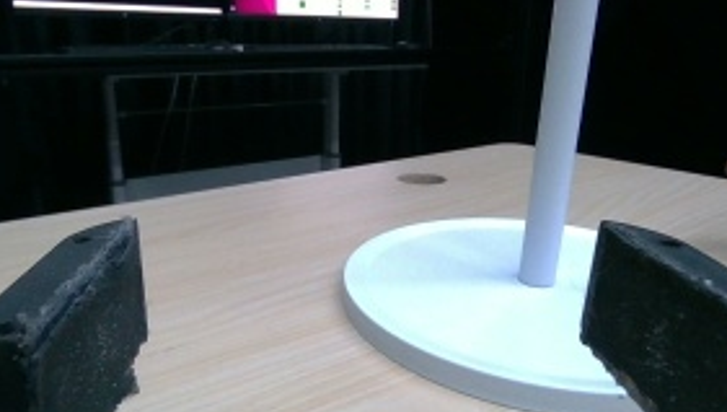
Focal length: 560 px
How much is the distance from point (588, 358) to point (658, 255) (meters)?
0.171
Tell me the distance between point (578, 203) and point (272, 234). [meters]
0.275
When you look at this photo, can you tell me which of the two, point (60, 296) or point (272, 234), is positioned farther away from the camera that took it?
point (272, 234)
